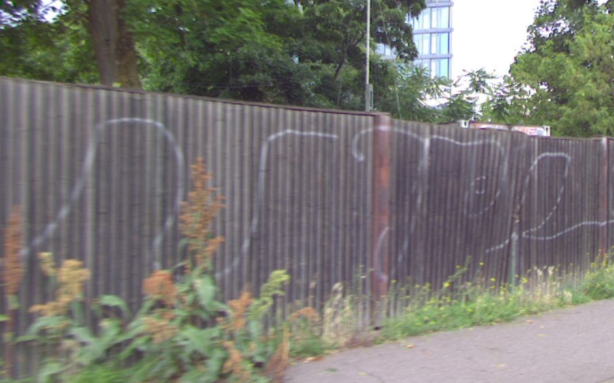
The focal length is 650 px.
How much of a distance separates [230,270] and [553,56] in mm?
14976

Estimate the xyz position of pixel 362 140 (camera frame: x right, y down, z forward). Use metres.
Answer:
(0.55, -0.47, 6.19)

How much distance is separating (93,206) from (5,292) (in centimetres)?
76

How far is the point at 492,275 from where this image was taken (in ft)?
22.8

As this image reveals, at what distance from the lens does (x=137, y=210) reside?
16.7 ft

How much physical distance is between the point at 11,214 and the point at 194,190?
44.7 inches

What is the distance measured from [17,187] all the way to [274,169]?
1.89m

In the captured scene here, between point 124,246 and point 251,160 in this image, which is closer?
point 124,246

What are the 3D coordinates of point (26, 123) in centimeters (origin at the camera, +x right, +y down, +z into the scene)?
(-184, -44, 470)

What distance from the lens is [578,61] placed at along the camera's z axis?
17.1m

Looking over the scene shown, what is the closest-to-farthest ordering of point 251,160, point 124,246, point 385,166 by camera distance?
point 124,246 < point 251,160 < point 385,166

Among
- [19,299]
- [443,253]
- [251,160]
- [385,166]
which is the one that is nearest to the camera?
[19,299]

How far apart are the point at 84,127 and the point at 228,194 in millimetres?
1165

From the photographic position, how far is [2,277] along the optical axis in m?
4.54

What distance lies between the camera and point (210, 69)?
24797 millimetres

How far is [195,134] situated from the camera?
17.4 feet

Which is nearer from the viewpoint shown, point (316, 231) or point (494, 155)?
point (316, 231)

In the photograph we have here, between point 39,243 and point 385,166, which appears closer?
point 39,243

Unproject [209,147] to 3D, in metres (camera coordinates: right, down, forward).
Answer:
(-0.75, -0.33, 5.38)

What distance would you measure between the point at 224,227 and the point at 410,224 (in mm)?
1974

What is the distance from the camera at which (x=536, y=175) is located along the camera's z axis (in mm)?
7533

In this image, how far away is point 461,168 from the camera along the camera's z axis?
6733 mm

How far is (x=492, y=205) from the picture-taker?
23.0 ft
